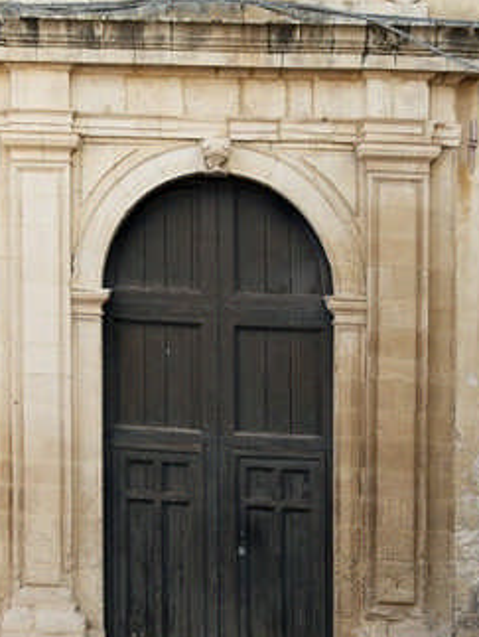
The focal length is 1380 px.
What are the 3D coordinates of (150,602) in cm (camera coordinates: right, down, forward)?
(-58, 183, 926)

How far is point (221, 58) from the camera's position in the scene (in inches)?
335

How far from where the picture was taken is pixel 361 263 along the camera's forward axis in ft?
28.7

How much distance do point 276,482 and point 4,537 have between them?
1.78 m

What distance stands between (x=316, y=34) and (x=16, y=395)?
299 cm

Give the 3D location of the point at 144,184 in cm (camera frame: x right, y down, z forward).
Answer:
(-60, -85, 876)

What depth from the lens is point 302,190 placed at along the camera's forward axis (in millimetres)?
8700

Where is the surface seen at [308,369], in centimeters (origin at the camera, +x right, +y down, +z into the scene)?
(44, 32, 900)

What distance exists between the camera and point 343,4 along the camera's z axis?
8.59 meters

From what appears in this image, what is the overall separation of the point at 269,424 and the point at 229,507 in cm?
59

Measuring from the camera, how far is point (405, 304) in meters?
8.70

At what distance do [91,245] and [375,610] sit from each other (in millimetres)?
2902

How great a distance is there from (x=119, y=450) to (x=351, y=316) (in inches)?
69.6

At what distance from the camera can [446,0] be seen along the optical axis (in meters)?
8.59

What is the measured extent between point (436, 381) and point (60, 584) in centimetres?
273

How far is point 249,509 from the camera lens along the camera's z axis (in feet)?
29.9

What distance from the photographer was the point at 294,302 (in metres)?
8.93

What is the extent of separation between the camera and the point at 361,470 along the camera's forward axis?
886 centimetres
